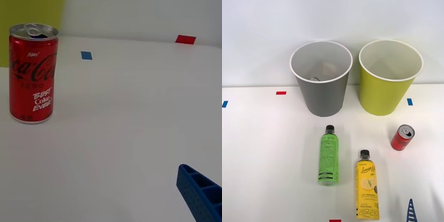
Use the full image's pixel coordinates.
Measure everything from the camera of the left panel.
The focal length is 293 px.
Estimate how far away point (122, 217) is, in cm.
23.9
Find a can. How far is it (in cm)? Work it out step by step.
Pixel: (32, 74)
Edges: (33, 24), (33, 123)
Size in the image = 123 - 24 = 99 px
Real size ≈ 11.1 cm
Depth = focal length * real size / size in the image = 293 * 11.1 / 99 = 32.9 cm
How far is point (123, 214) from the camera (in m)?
0.243
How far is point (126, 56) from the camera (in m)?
0.557
